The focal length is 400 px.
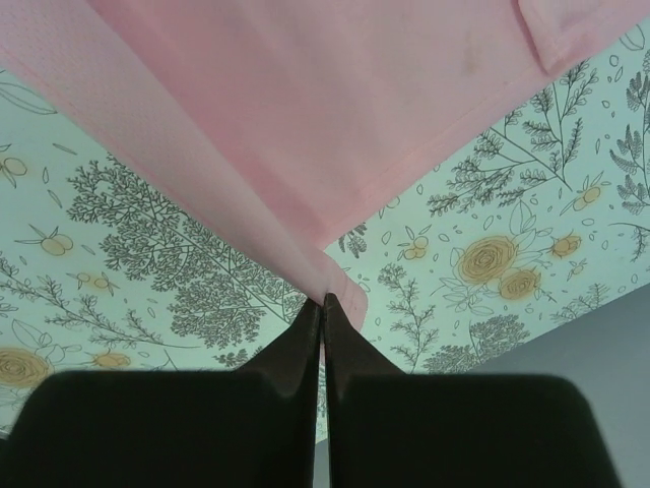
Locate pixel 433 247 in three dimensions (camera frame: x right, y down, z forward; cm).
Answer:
(6.5, -0.1, 24.2)

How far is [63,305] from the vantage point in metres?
0.22

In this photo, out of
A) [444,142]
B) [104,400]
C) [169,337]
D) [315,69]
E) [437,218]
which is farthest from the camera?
[169,337]

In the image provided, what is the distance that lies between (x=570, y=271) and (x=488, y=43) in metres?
0.18

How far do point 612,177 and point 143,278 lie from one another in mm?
275

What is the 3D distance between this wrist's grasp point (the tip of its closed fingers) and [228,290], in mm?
103

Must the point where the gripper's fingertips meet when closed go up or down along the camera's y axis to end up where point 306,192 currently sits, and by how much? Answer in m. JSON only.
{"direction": "up", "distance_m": 0.047}

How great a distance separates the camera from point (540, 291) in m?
0.28

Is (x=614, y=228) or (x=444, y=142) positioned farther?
(x=614, y=228)

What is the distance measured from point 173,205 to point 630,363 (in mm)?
340

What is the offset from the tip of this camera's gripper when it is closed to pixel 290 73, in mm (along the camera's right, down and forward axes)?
(-13, -93, 18)

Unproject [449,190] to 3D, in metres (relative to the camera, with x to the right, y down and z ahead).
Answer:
(0.068, -0.032, 0.218)

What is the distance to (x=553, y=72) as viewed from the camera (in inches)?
7.34

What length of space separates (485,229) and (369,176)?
86 mm

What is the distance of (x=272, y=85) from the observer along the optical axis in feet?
0.56

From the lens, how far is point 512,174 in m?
0.22

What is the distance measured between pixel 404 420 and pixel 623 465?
33.3 cm

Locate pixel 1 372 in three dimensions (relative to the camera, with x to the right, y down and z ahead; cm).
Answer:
(-20.1, 7.7, 24.5)

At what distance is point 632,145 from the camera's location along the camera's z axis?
0.22m

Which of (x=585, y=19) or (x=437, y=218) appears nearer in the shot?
(x=585, y=19)

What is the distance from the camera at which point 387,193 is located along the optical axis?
212mm

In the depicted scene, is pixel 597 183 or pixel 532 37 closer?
pixel 532 37

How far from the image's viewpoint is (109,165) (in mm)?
178

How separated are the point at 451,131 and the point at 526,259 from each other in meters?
0.12

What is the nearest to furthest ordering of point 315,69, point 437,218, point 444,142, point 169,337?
point 315,69
point 444,142
point 437,218
point 169,337

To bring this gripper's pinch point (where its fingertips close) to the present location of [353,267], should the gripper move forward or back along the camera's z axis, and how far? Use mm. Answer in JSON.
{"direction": "forward", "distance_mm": 91}

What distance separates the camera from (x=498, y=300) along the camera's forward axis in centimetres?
28.3
